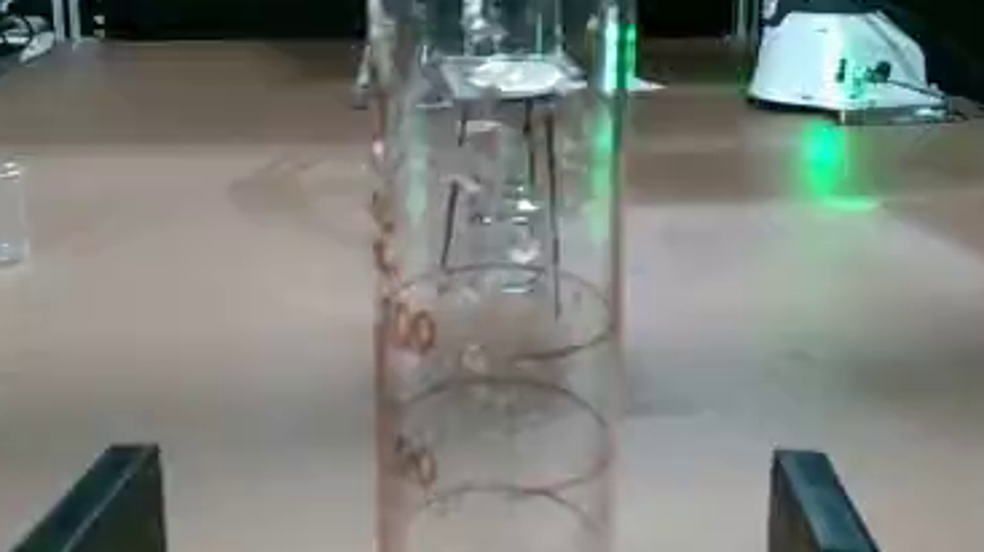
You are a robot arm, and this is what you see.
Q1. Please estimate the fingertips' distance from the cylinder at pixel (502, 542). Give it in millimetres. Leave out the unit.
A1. 27

